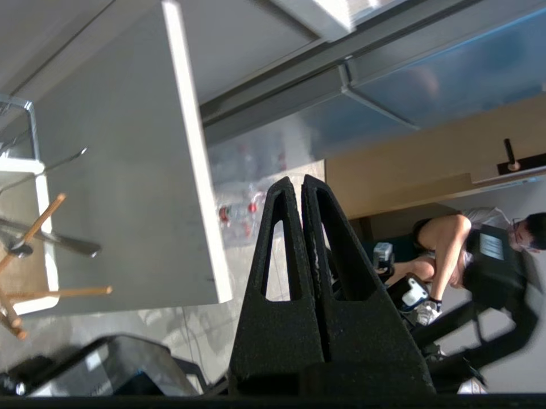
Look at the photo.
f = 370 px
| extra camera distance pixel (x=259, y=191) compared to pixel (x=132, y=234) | 102.4 centimetres |
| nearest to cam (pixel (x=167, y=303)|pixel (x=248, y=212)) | Pixel (x=167, y=303) |
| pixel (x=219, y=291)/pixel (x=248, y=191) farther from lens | Pixel (x=248, y=191) |
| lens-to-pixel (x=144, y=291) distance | 36.3 centimetres |
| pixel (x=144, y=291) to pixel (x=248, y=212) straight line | 99.3 centimetres |
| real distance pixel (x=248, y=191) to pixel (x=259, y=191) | 4.6 centimetres |
